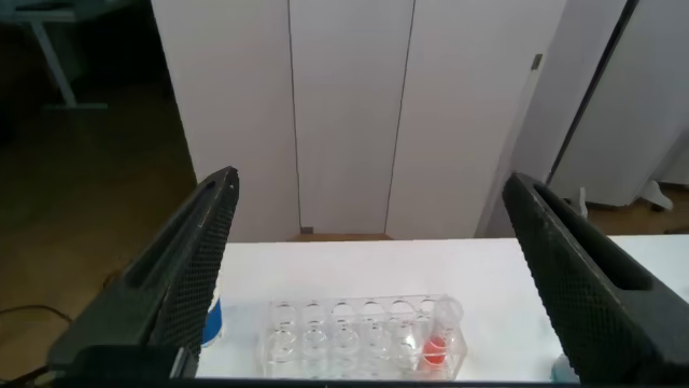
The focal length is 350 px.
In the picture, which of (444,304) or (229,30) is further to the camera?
(229,30)

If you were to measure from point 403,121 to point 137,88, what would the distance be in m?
2.827

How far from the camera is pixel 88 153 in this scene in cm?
229.7

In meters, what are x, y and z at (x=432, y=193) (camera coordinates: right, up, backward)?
(0.371, -0.003, -1.376)

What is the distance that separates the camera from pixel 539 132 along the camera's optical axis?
1258 millimetres

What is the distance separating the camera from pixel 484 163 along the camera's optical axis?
3.835 ft

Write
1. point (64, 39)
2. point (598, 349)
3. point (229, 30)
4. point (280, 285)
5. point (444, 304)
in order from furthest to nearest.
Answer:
1. point (64, 39)
2. point (229, 30)
3. point (280, 285)
4. point (444, 304)
5. point (598, 349)

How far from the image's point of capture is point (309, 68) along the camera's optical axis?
4.013 ft

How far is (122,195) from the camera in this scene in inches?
76.76

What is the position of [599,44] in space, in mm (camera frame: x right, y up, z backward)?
(798, 453, -1055)

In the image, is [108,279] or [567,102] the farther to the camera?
[108,279]

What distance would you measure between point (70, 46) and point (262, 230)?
2.689 meters

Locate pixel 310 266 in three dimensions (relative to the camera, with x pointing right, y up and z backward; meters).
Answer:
(-0.045, -0.122, -0.574)

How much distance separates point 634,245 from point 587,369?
28.62 inches

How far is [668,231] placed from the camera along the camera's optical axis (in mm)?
1686

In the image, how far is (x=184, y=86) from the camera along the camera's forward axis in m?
1.033

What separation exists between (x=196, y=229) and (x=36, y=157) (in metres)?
2.895

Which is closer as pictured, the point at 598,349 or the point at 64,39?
the point at 598,349

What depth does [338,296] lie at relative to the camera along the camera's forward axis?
1.738ft

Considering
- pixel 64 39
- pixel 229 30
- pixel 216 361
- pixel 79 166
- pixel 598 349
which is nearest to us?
pixel 598 349

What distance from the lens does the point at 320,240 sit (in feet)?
5.389

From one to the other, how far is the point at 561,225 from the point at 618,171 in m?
2.041

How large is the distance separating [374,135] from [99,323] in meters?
1.346
